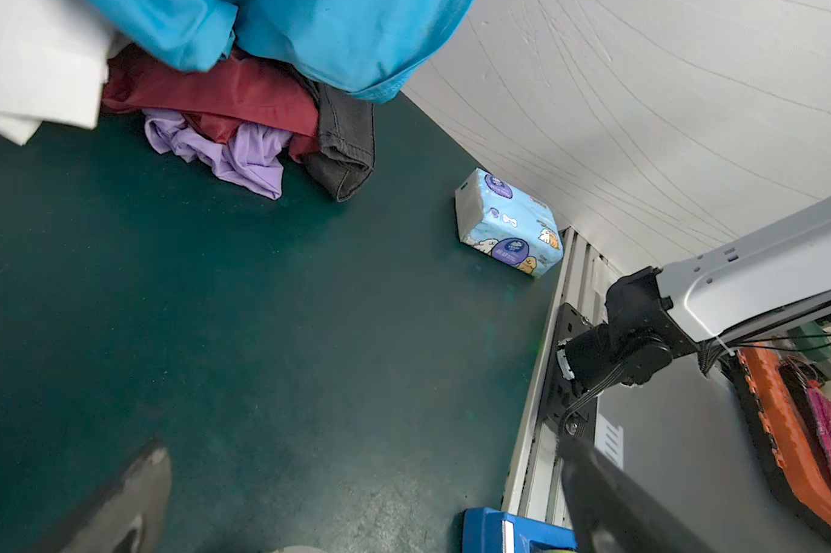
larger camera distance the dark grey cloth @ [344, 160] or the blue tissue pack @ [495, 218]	The blue tissue pack.
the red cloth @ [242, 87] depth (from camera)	36.5 cm.
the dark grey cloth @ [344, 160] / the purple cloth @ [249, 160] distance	9.9 cm.
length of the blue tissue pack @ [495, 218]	16.5 cm.
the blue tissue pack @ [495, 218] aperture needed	10.3 cm.
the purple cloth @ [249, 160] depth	41.5 cm.
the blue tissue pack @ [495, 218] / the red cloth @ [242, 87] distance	34.5 cm.
